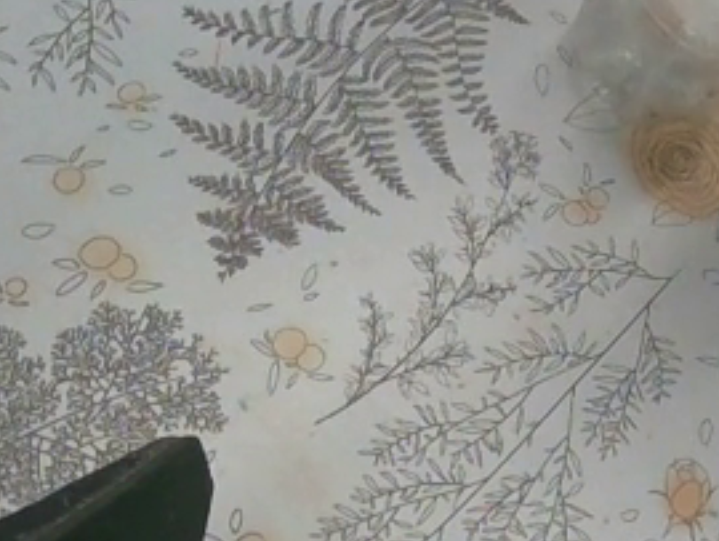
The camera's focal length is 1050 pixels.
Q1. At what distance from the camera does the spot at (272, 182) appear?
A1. 33.1 cm.

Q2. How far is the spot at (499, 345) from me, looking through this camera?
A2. 32.6 cm.

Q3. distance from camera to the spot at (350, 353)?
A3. 31.8 cm.

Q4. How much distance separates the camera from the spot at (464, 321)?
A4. 32.7 cm.

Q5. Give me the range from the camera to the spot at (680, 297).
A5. 34.2 cm.

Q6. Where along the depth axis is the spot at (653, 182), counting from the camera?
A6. 35.4 cm.

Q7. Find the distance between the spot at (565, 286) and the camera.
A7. 33.6 cm.

